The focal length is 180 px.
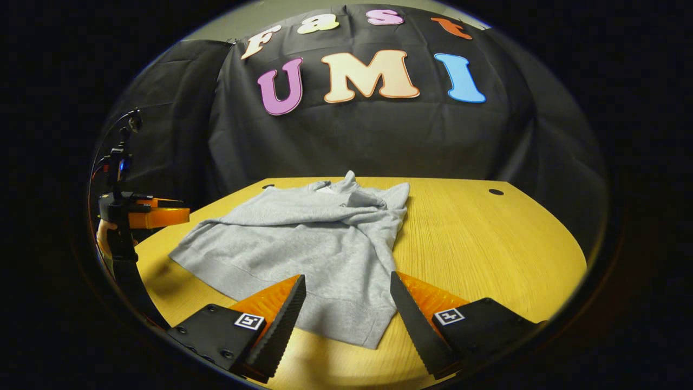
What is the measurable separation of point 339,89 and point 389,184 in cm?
46.4

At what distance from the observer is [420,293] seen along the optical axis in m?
0.098

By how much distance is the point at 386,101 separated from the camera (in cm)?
53.1

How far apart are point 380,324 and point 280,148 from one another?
82.3 centimetres

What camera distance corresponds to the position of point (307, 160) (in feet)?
2.417

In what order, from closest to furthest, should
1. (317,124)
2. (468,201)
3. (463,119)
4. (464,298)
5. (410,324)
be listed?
1. (410,324)
2. (464,298)
3. (468,201)
4. (463,119)
5. (317,124)

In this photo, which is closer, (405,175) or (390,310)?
(390,310)

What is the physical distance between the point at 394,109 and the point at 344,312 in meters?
0.665

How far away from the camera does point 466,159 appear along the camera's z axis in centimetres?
53.4

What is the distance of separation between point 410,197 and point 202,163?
3.841 ft

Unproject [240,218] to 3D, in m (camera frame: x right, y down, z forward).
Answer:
(-0.256, 0.051, 0.358)

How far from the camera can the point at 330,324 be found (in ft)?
0.418

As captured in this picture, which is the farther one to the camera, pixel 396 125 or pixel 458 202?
pixel 396 125

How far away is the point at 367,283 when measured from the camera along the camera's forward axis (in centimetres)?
18.1

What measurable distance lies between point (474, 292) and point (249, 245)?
0.354 meters

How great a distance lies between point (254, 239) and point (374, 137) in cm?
55.2

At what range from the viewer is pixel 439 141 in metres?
0.542

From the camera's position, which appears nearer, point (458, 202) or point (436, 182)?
point (458, 202)

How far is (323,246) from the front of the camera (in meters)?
0.256

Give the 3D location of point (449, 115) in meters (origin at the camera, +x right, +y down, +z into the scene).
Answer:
(0.373, -0.350, 0.484)

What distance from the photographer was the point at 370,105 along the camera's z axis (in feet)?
1.827

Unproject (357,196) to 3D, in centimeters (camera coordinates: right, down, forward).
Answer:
(1.7, -0.6, 31.0)

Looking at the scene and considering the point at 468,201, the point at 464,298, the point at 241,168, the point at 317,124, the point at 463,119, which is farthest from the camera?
the point at 241,168
